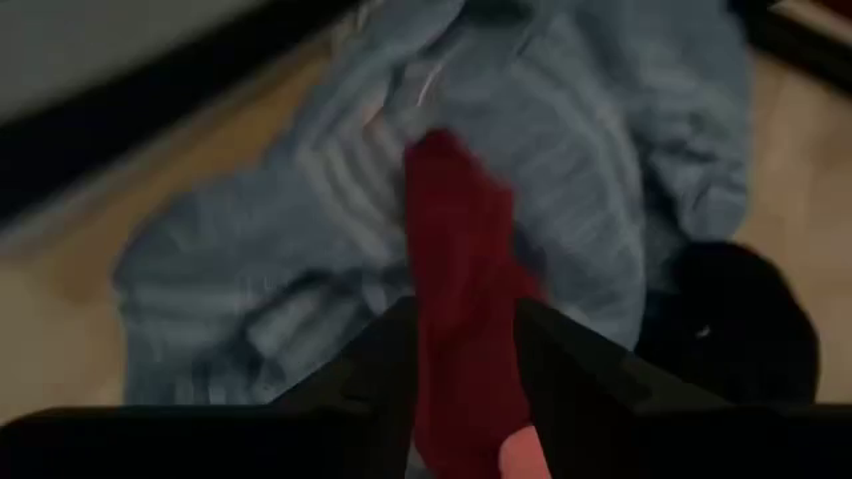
Robot, is the garment at 587,91 under 7.8 centimetres from your finger tips?

Nope.

